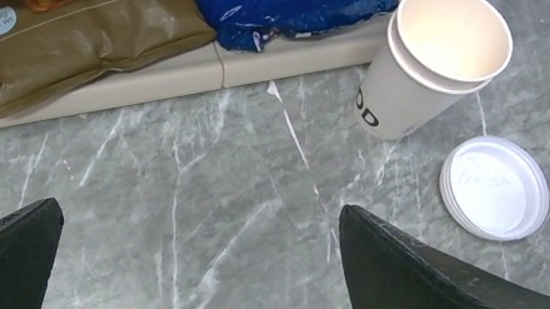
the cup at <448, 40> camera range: 0.38 m
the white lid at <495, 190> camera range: 0.43 m
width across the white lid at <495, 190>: 0.10 m
